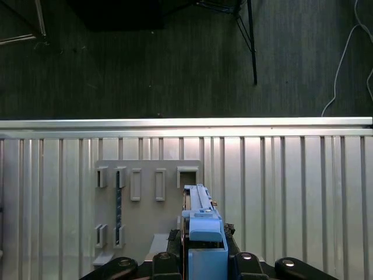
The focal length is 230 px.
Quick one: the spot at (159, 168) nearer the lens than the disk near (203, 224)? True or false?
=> false
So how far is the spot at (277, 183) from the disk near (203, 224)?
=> About 35.8 centimeters, straight-line.
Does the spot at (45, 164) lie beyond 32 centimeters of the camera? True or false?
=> true
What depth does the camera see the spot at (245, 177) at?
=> 45.0 centimeters from the camera.
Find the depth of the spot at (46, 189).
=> Looks like 44.9 centimeters.
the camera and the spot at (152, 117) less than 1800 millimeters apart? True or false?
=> true
